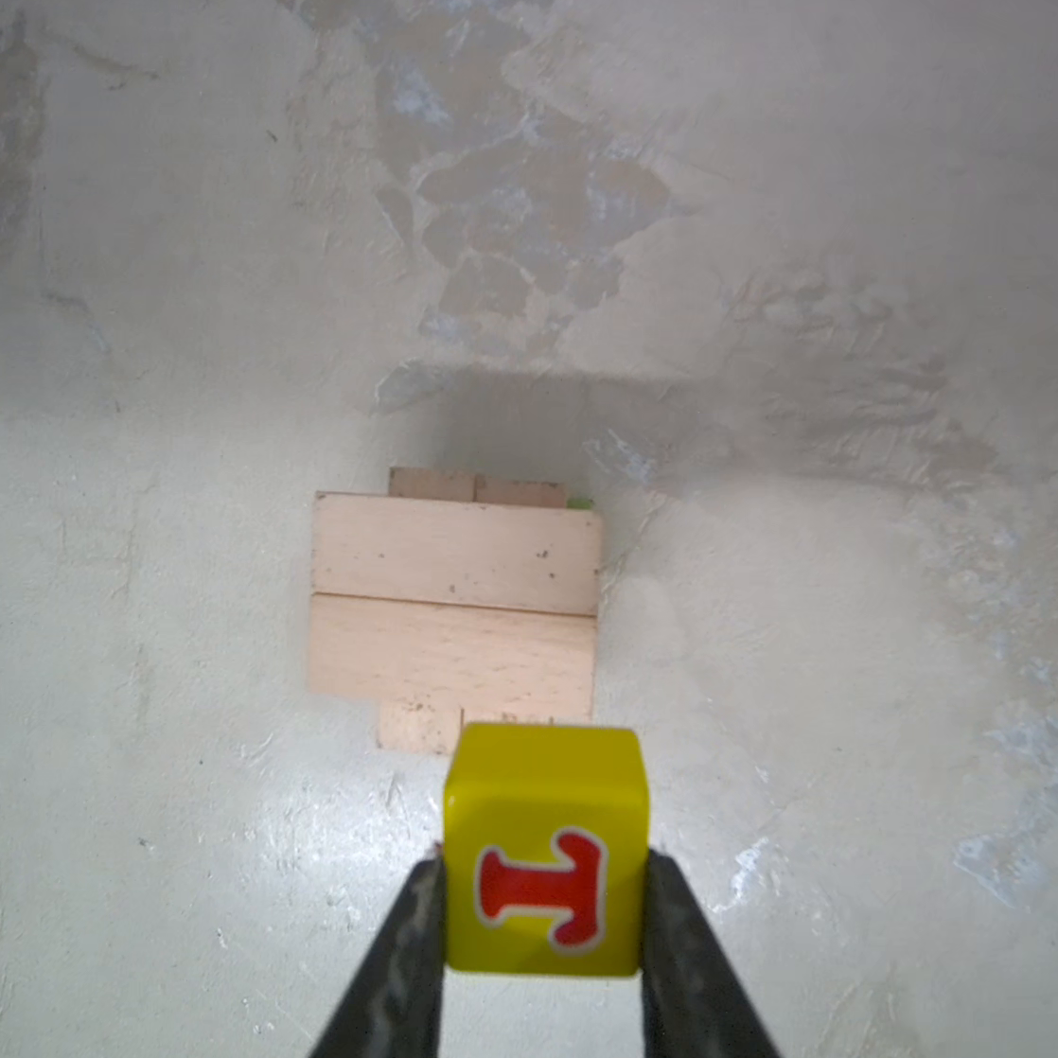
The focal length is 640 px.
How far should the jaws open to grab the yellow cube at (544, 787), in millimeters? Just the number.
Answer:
28
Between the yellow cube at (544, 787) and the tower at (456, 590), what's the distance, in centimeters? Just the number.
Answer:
7.9
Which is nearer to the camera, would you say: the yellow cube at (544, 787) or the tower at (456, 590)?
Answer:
yellow cube
